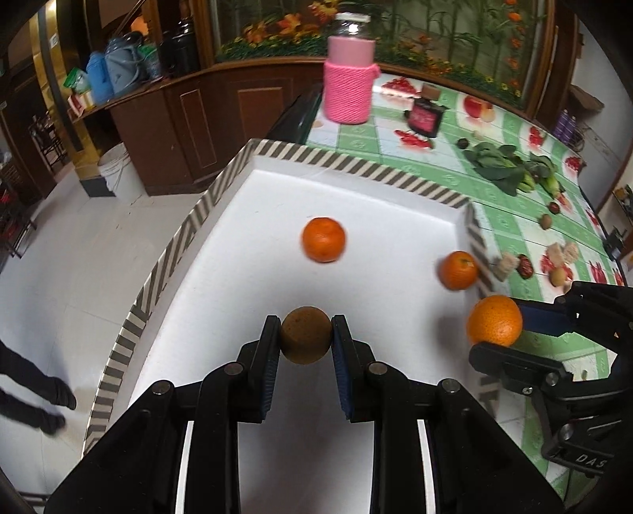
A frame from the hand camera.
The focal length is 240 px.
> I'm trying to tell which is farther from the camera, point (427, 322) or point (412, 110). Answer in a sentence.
The more distant is point (412, 110).
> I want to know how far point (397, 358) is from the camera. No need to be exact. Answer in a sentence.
That's 0.14 m.
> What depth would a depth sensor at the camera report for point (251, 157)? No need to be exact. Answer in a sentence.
That's 0.22 m.
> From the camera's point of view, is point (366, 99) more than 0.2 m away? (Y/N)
Y
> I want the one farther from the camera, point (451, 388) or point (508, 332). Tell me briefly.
Point (508, 332).
